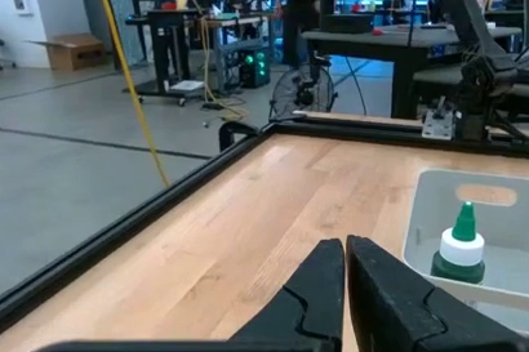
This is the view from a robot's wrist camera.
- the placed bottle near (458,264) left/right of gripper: right
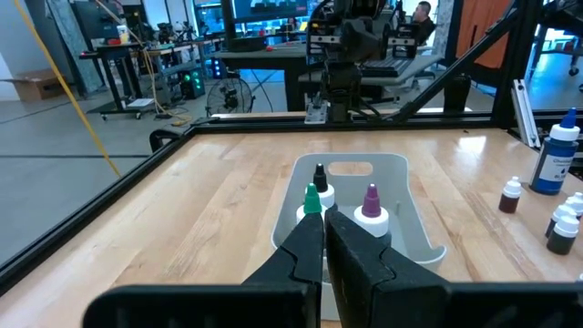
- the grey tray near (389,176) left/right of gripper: right
